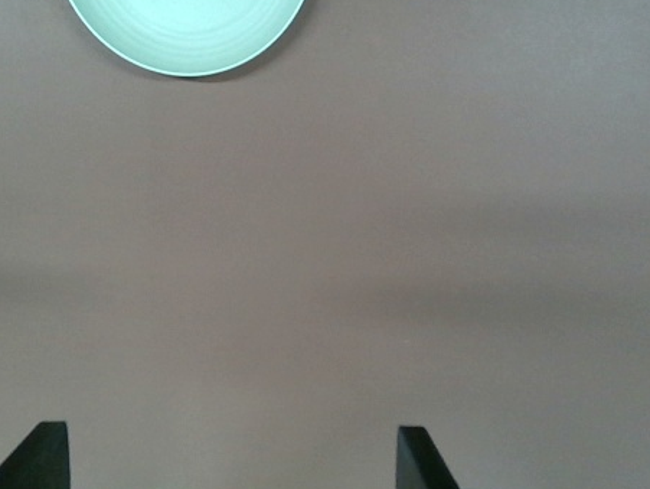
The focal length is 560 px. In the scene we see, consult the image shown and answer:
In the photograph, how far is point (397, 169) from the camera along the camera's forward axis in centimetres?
55.4

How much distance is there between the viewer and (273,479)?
2.123 ft

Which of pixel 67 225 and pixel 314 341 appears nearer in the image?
pixel 67 225

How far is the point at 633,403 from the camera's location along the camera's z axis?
0.653 meters

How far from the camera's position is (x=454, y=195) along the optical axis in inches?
22.29

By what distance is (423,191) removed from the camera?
563mm

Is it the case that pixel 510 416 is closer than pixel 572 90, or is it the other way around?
pixel 572 90

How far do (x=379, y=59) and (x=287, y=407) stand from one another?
14.88 inches

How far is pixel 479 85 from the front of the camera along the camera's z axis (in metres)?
0.537

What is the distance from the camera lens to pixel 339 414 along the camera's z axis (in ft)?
2.062

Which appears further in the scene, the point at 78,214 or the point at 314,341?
the point at 314,341

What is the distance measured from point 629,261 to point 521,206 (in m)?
0.133

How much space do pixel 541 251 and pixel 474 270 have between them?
2.73 inches

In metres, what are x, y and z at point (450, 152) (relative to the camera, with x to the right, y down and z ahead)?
(0.121, -0.090, 0.553)

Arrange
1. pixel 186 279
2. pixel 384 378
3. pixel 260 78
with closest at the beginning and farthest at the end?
1. pixel 260 78
2. pixel 186 279
3. pixel 384 378

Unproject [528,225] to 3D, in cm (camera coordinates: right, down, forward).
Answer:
(20.3, -1.9, 58.2)

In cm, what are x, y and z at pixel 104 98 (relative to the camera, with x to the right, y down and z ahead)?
(-21.0, -13.9, 51.1)

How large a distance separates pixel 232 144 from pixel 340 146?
0.105 meters

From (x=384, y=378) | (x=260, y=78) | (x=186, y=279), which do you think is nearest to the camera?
(x=260, y=78)

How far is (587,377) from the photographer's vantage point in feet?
2.095

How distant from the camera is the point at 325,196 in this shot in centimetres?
55.6

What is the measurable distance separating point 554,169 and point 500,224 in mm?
73

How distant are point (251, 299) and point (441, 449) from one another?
0.926 feet
